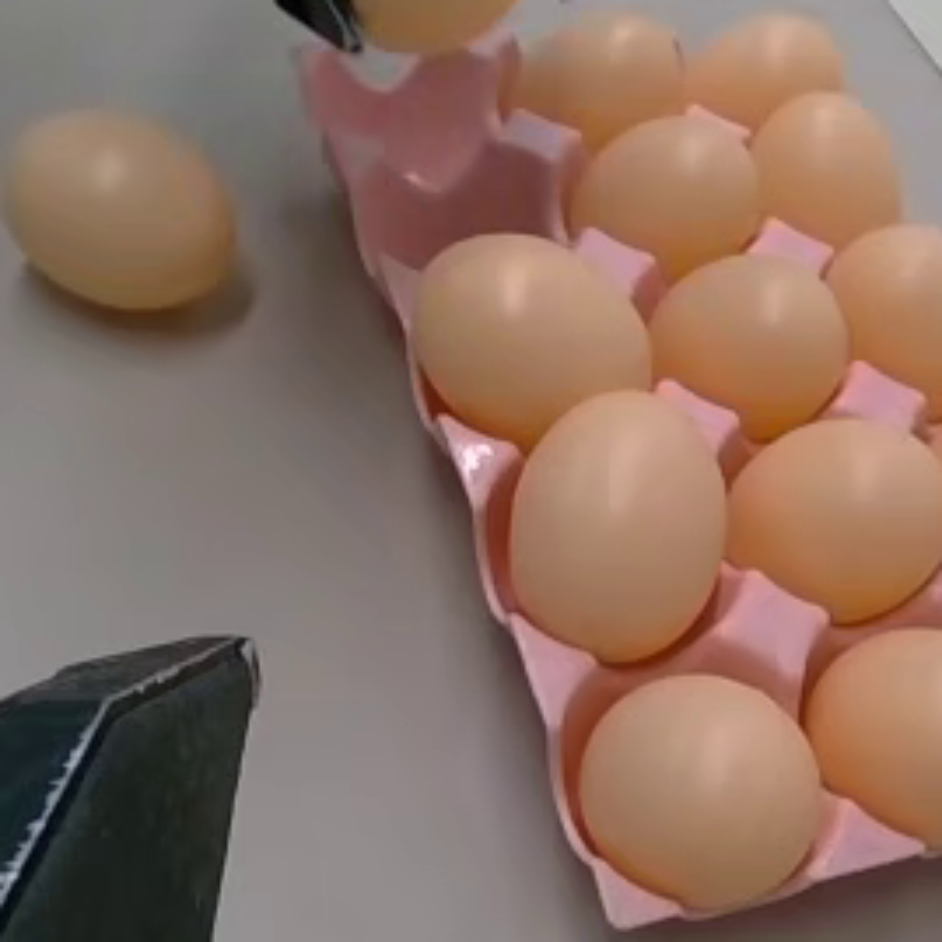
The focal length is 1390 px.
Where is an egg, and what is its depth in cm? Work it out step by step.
Position in the image: (698, 779)
Edges: (593, 735), (809, 843)
Apparent size = √((809 - 593)² + (843 - 735)²) = 241 px
Actual size ≈ 3.9 cm
Depth = focal length · actual size / apparent size = 1390 · 3.9 / 241 = 22.5 cm
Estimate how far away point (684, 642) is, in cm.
25.1
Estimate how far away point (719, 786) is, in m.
0.22
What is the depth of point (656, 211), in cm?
30.3
